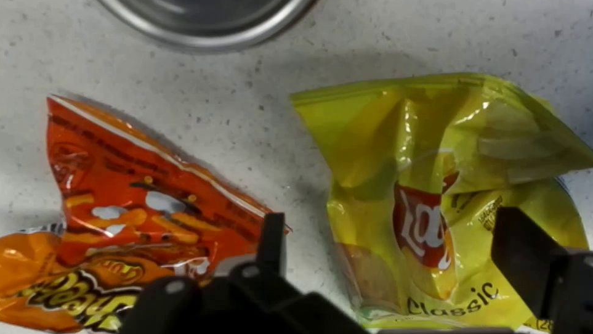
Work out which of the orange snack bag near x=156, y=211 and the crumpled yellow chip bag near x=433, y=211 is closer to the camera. The crumpled yellow chip bag.
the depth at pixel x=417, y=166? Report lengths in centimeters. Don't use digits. Sixteen centimetres.
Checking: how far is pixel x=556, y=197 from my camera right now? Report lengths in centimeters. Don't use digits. Nineteen centimetres.
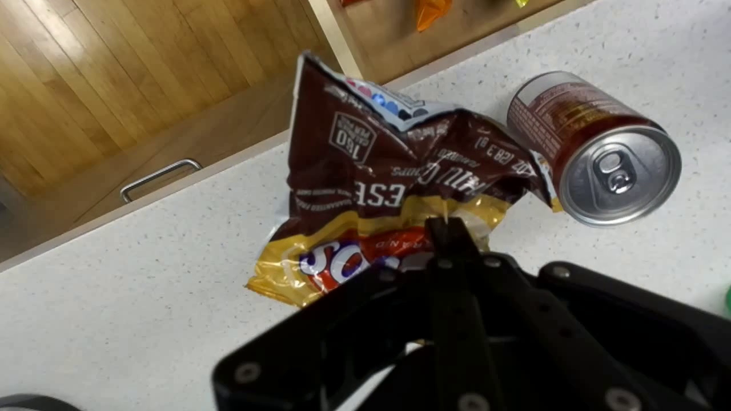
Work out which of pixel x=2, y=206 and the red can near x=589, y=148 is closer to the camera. The red can near x=589, y=148.
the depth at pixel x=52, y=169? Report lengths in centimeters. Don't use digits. One hundred thirty centimetres.
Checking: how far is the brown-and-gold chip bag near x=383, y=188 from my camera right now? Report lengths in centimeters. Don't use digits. Sixteen centimetres.
